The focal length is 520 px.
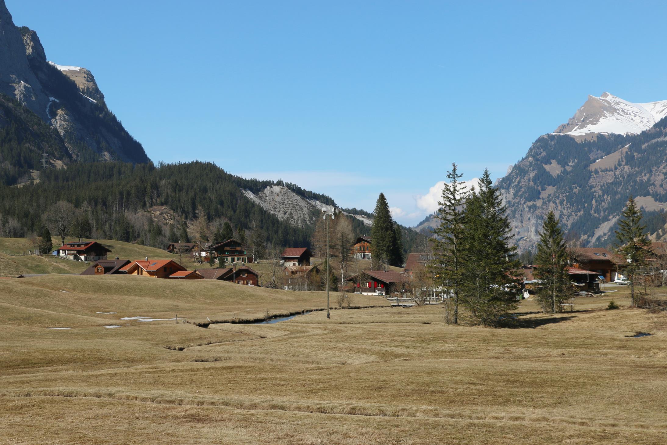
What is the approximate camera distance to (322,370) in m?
33.1

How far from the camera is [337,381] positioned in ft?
94.4

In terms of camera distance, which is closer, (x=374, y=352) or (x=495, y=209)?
(x=374, y=352)

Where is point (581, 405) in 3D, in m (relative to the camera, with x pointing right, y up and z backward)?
(10.85, -7.99, -22.89)

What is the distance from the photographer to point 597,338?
45906 millimetres

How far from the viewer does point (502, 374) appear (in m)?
29.7

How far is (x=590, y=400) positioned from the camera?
78.1 ft

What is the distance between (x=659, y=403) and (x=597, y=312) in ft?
151

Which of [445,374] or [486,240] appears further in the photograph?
[486,240]

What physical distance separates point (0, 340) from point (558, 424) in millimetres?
41405

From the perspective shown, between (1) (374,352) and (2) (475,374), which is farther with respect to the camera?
(1) (374,352)

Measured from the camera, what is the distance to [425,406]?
2278cm

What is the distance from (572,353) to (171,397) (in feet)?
96.2

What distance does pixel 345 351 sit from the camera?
1657 inches

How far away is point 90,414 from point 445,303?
48.8 meters

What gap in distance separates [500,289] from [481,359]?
24494 mm

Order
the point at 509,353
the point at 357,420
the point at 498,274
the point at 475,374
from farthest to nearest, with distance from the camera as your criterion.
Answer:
the point at 498,274, the point at 509,353, the point at 475,374, the point at 357,420

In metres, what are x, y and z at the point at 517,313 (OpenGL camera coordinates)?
(25.56, -12.62, -72.69)

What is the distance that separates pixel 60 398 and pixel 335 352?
858 inches

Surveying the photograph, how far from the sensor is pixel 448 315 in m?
63.1

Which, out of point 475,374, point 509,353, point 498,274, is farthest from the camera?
point 498,274

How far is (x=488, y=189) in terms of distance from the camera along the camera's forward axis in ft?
222

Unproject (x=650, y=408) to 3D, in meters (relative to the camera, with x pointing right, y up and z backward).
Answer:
(13.26, -7.79, -21.88)
